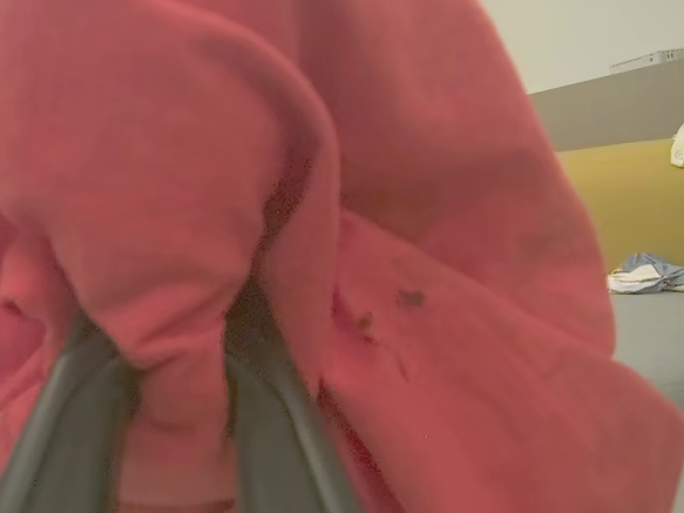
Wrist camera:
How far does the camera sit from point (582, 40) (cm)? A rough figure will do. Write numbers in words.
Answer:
two hundred twenty-seven centimetres
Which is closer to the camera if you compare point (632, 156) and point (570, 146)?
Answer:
point (632, 156)
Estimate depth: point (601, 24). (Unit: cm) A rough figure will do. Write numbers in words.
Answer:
two hundred twenty-one centimetres
